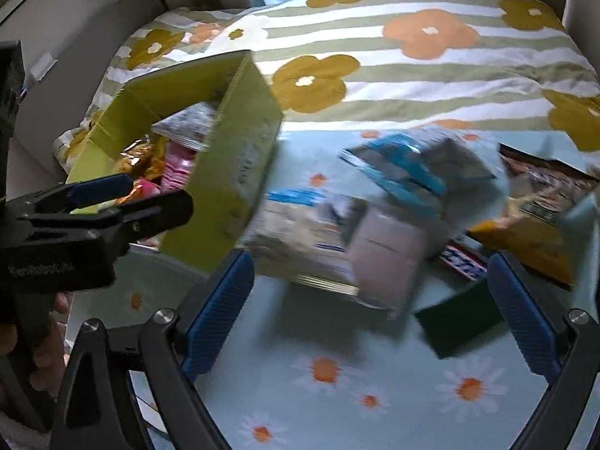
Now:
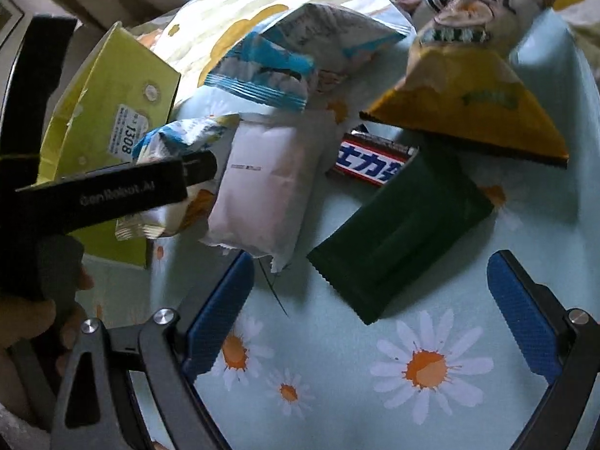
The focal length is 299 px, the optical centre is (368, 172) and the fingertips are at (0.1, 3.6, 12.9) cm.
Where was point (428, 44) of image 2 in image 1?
[525, 213]
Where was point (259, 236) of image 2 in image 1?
[383, 295]
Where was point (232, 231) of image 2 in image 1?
[359, 287]
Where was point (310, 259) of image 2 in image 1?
[417, 316]
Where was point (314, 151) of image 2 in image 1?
[428, 245]
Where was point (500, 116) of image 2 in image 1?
[545, 258]
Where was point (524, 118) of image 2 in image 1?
[557, 262]
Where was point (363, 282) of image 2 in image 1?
[442, 334]
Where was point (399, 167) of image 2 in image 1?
[483, 271]
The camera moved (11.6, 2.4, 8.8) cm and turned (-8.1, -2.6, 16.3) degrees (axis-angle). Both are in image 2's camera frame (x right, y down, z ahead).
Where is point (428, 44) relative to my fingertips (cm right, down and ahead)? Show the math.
In image 1: (525, 213)
Lens distortion: too large to triangulate
Estimated depth ≈ 13.4 cm
Right of the camera ≈ 2.9 cm
Down from the camera ≈ -6.2 cm
From the fingertips = (right, down, depth) - fingertips = (2.9, -6.2, 13.4) - (0.1, 3.6, 12.9) = (2.8, -9.8, 0.5) cm
Would closing now pinch that exact spot? no
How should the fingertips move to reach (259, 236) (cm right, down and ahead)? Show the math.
In image 1: (383, 295)
Lens distortion: too large to triangulate
Estimated depth ≈ 16.7 cm
Right of the camera ≈ -6.5 cm
Down from the camera ≈ 3.9 cm
From the fingertips = (right, down, depth) - fingertips = (-6.5, 3.9, 16.7) - (0.1, 3.6, 12.9) = (-6.6, 0.3, 3.8) cm
Would closing now pinch that exact spot? no
